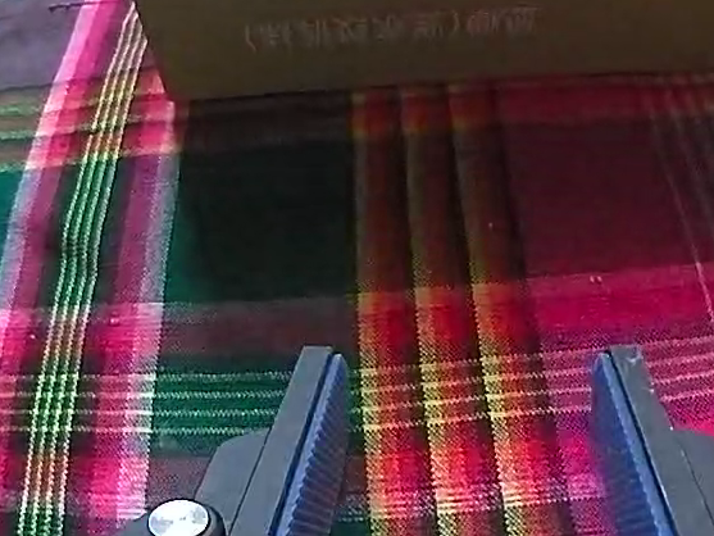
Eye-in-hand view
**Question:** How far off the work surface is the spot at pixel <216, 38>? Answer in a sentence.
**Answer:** The spot at pixel <216, 38> is 2.0 cm above the work surface.

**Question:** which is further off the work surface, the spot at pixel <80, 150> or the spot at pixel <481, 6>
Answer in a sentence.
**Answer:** The one that's higher is the spot at pixel <481, 6>.

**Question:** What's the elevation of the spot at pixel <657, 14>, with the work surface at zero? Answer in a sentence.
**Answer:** Measured up from the work surface, the spot at pixel <657, 14> is at 1.9 cm.

